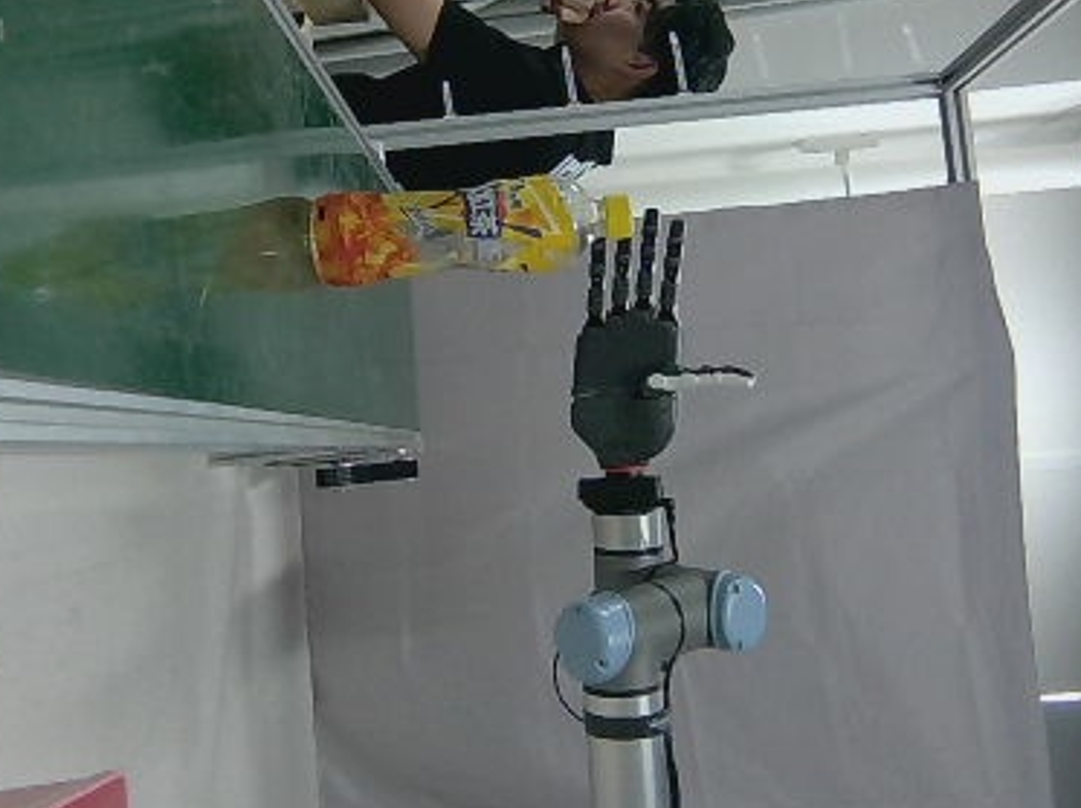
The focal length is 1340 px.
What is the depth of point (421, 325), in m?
1.785
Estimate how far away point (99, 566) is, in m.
1.016
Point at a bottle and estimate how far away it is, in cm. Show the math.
Location: (514, 224)
Endpoints: (467, 190), (474, 265)
Size in the image = √((474 − 467)² + (265 − 190)²) = 75 px
True size ≈ 5.7 cm
Depth = focal length × true size ÷ size in the image = 1340 × 5.7 ÷ 75 = 101.8 cm
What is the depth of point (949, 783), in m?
1.687
